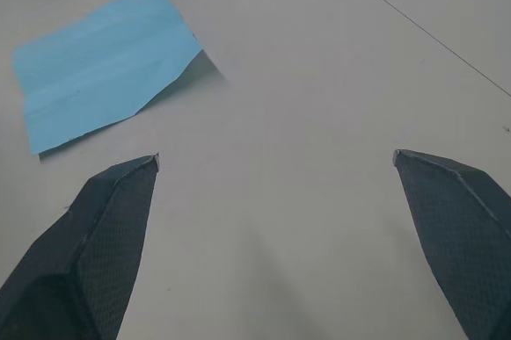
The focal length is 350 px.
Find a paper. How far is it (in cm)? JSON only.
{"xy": [87, 75], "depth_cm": 24.4}
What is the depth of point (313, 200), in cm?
17.8
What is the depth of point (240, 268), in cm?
16.4
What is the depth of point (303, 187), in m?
0.184
